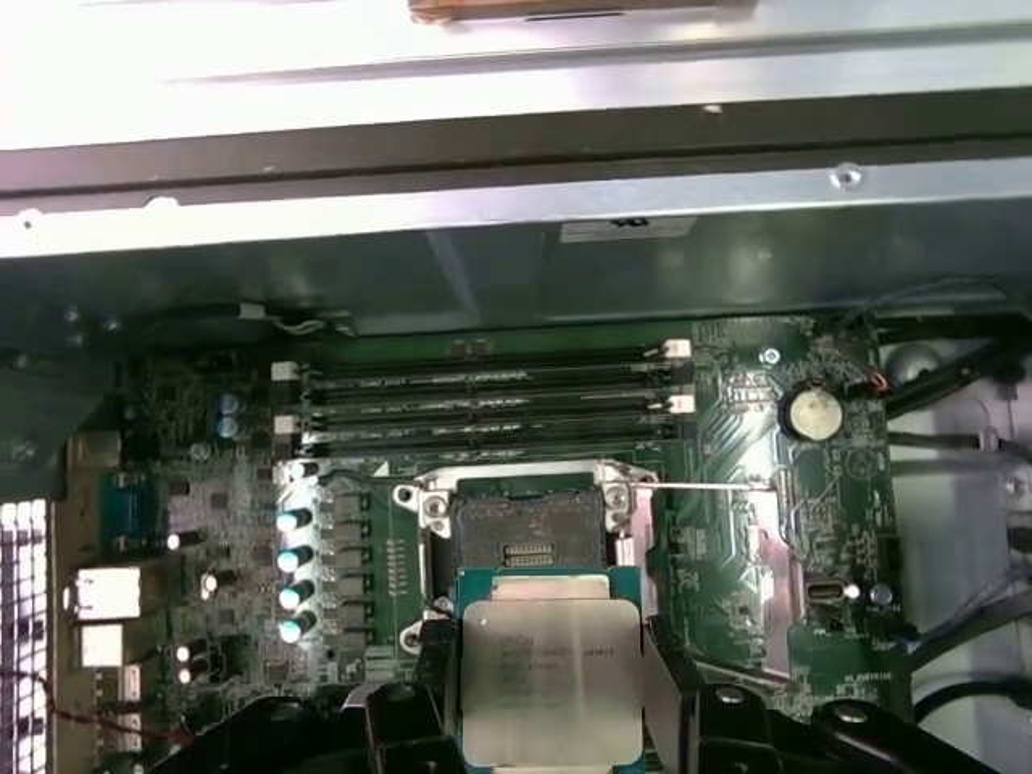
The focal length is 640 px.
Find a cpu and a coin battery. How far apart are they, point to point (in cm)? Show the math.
Cpu: pixel (549, 665), depth ≈ 15.1 cm
Coin battery: pixel (808, 413), depth ≈ 24.5 cm
Offset across the image ≈ 11.9 cm
Depth offset = 24.5 − 15.1 = 9.4 cm
Straight-line distance = √(offset across the image² + depth offset²) = √(11.9² + 9.4²) = 15.2 cm
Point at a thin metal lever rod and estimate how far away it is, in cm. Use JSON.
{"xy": [681, 486], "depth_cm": 24.7}
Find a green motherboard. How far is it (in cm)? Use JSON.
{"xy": [194, 502], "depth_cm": 25.3}
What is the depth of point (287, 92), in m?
0.283
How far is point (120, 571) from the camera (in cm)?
22.2
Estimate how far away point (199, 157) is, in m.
0.107
